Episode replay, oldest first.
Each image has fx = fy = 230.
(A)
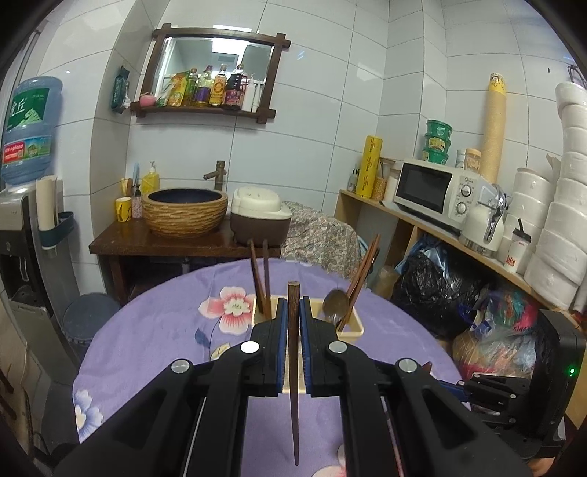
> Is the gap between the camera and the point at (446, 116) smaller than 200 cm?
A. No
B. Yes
B
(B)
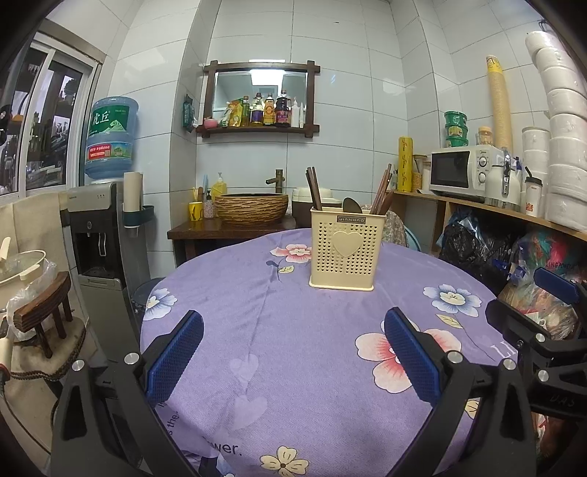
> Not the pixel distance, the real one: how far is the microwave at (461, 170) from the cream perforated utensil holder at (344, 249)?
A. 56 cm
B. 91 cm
B
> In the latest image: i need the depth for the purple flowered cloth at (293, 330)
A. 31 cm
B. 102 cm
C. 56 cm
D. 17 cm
A
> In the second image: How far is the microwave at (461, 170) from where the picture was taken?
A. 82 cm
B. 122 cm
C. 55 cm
A
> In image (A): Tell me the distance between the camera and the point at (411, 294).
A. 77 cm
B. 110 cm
A
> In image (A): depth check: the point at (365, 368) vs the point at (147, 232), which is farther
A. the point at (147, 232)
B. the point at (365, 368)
A
